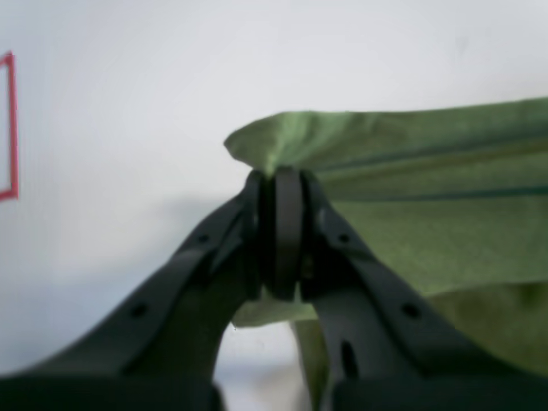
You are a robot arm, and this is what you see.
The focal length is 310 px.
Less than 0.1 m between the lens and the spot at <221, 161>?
no

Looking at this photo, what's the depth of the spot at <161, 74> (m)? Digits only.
0.266

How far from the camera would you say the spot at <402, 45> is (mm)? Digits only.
204

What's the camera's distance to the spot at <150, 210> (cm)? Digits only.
25.4

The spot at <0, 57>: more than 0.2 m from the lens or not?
yes

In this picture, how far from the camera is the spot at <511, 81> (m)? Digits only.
0.177

